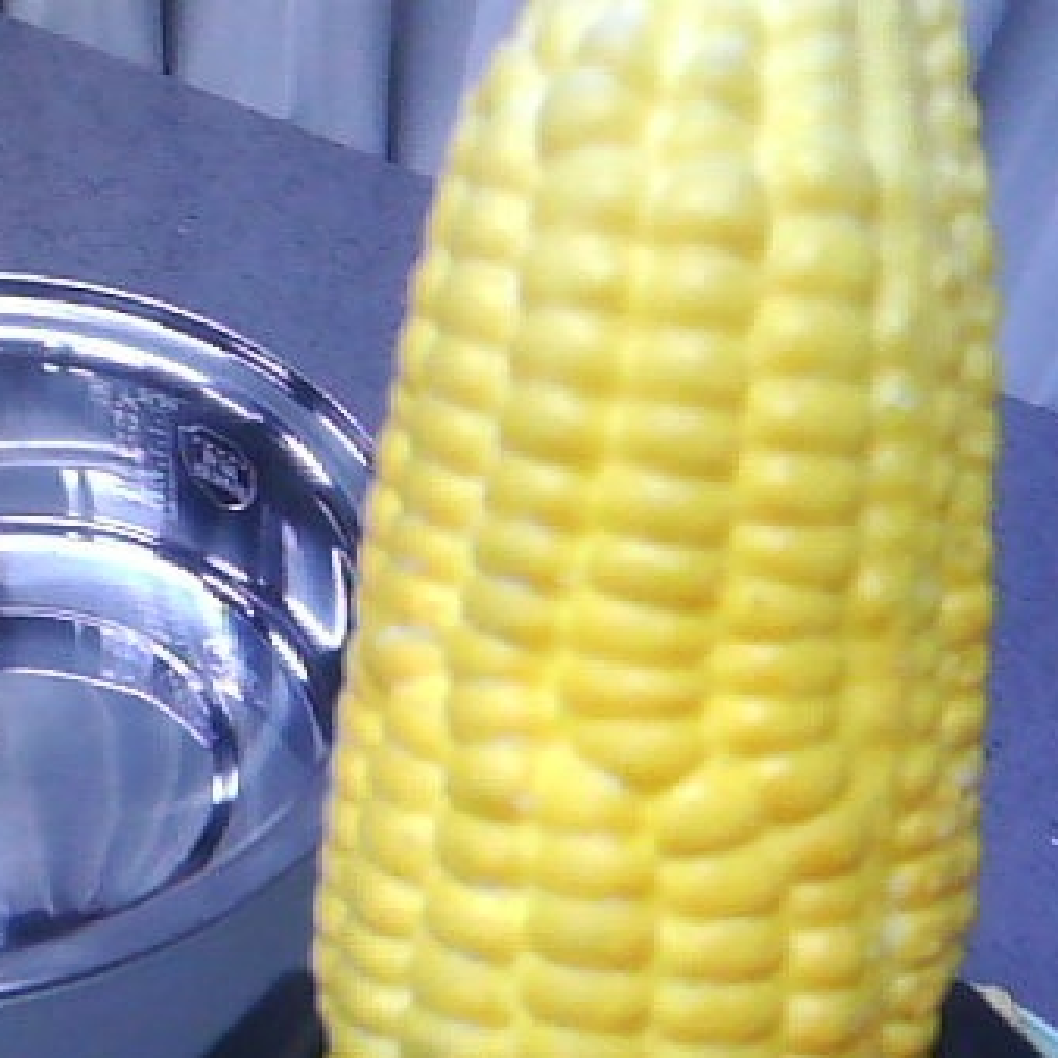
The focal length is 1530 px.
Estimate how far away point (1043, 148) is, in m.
0.670
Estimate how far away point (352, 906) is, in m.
0.098
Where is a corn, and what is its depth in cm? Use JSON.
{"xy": [646, 899], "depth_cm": 8.9}
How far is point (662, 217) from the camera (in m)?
0.083
